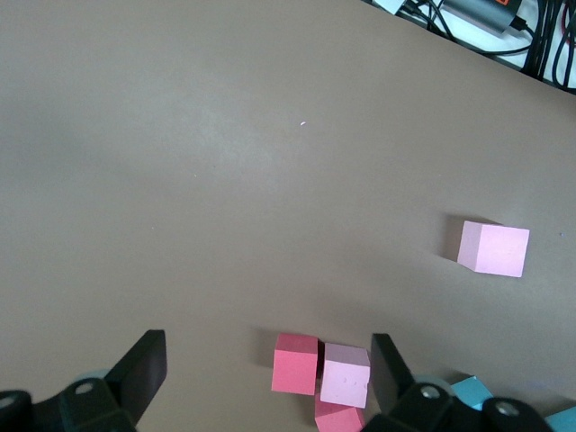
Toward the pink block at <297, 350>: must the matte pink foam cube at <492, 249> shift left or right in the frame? Left
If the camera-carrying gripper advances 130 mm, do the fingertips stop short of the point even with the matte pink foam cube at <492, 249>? Yes
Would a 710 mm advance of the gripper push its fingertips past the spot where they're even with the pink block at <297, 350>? Yes
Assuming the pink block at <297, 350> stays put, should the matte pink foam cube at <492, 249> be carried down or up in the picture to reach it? Down
